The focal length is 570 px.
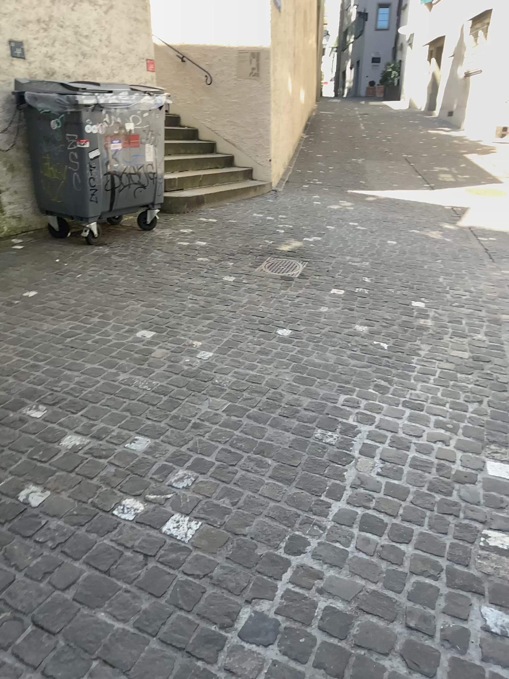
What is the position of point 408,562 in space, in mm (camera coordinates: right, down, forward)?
(478, 704, 1772)

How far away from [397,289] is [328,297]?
0.66 meters

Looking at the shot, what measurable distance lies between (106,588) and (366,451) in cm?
116

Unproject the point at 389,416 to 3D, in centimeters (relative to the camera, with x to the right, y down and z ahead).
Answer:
(62, 36, 260)

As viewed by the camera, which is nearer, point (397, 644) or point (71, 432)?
point (397, 644)

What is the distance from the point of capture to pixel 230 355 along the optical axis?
10.1ft

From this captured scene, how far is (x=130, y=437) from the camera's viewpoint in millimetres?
2314

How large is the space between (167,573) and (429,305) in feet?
9.91

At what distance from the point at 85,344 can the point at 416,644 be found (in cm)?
225

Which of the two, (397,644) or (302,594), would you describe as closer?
(397,644)

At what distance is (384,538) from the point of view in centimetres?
187

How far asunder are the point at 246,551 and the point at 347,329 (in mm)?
2005

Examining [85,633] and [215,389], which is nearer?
[85,633]

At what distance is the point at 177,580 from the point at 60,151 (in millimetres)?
3982

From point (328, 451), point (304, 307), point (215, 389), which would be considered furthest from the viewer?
point (304, 307)

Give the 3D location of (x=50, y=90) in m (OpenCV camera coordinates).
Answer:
(-1.63, -1.97, 4.50)

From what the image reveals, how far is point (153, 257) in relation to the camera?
4.78m

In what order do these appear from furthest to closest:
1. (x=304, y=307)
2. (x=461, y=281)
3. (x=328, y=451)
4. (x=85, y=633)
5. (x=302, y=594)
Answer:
(x=461, y=281), (x=304, y=307), (x=328, y=451), (x=302, y=594), (x=85, y=633)

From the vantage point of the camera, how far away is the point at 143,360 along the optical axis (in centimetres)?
296

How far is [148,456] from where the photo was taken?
7.25ft

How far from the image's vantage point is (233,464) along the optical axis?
7.21ft

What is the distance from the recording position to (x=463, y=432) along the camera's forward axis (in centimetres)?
250

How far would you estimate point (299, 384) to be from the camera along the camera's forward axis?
111 inches
